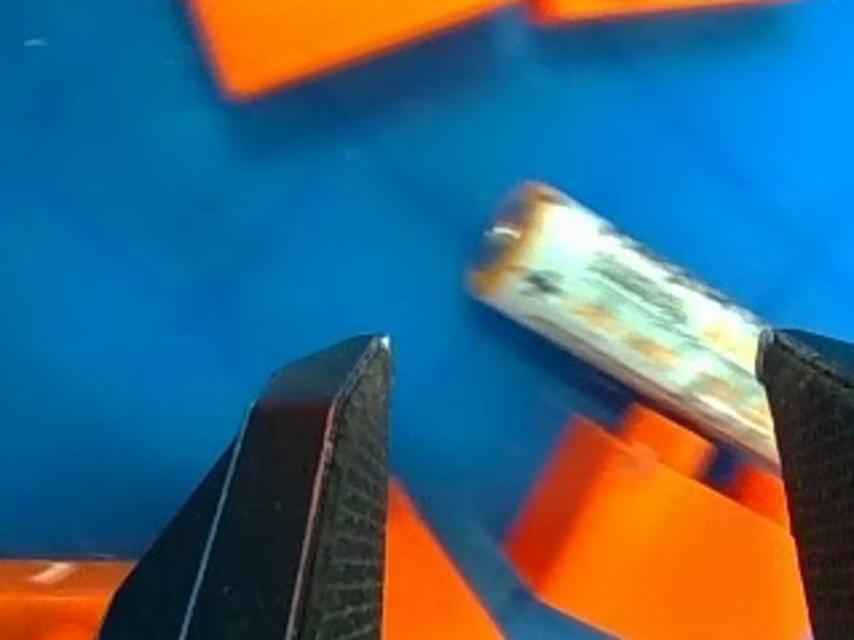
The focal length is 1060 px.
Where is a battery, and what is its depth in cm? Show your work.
Location: (627, 325)
Opposite edges: (613, 378), (679, 268)
Span in the image = √((679 − 613)² + (378 − 268)²) = 128 px
Real span ≈ 1.4 cm
Distance = focal length × real span / span in the image = 1060 × 1.4 / 128 = 11.6 cm
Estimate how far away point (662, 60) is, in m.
0.12
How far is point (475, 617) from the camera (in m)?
0.12
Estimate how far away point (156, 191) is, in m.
0.11
